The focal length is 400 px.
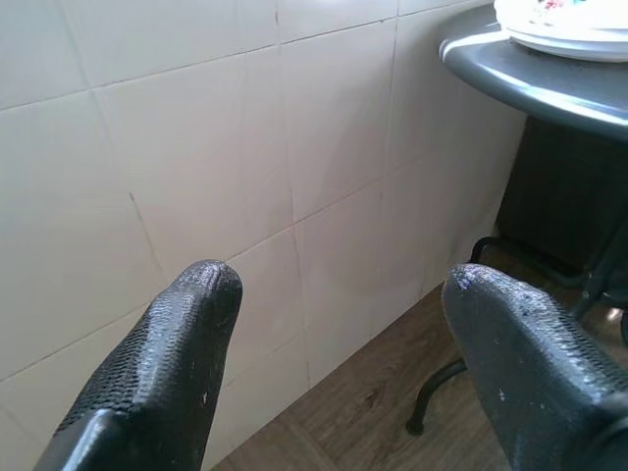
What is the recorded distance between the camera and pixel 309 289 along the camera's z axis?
0.664 meters

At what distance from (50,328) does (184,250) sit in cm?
14.9

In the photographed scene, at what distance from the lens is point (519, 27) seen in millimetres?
391

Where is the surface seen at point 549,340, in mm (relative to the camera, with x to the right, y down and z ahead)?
(39, 17, 67)

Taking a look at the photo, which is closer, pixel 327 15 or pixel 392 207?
pixel 327 15

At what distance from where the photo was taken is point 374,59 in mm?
510

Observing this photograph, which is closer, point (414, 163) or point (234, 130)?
point (234, 130)

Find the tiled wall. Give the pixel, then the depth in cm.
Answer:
[245,147], 43.8 cm

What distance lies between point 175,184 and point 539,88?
0.348m

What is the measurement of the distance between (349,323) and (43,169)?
623 millimetres

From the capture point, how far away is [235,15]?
36.0 centimetres

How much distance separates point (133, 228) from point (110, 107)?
0.122m

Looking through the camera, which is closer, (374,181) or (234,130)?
(234,130)

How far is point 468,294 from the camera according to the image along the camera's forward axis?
9.2 cm

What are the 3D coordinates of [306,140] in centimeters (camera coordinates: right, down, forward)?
(-1.1, -11.9, 49.6)

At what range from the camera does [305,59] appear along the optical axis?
43.3 centimetres

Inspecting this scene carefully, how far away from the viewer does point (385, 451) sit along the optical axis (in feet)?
2.434

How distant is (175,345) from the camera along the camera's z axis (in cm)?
6.5
